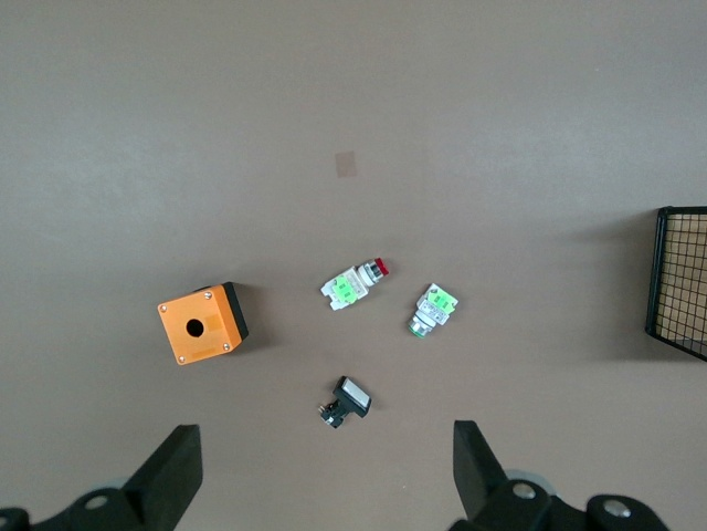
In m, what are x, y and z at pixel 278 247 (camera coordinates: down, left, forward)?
(-0.029, 0.099, 0.543)

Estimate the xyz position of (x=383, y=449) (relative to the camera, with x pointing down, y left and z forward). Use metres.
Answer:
(0.241, -0.036, 0.575)

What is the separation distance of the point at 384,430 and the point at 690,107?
53.8cm

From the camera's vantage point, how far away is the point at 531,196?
1.691ft

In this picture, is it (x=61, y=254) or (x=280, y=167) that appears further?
(x=61, y=254)

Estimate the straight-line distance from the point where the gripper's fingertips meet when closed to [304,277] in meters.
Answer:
0.390

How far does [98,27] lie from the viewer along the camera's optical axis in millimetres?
517

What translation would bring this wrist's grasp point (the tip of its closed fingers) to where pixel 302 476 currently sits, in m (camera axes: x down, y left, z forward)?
(0.222, 0.065, 0.424)

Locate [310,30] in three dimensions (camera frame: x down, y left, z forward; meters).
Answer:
(-0.283, 0.054, 0.503)

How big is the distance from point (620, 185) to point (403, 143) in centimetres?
26.3

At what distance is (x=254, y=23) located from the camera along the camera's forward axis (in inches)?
19.90

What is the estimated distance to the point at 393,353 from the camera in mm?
554

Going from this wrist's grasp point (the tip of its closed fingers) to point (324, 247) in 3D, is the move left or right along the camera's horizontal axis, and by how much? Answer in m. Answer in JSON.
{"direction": "left", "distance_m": 0.031}

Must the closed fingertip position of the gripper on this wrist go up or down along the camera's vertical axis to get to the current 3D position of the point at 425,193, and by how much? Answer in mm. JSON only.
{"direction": "up", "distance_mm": 156}

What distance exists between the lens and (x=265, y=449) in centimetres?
58.6

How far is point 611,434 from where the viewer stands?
21.72 inches

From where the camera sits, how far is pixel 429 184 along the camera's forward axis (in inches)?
20.50

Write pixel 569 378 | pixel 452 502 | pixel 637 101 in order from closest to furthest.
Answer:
pixel 637 101
pixel 569 378
pixel 452 502

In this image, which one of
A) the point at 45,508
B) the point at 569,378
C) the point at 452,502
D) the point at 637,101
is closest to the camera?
the point at 637,101

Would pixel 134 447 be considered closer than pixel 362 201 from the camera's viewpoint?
No

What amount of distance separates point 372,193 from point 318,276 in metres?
0.124

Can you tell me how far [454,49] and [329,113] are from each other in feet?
0.535

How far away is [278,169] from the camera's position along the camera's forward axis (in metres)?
0.529

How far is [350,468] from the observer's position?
582mm

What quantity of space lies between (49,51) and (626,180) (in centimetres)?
72.1

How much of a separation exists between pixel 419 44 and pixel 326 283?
303mm

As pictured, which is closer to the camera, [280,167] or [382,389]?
[280,167]
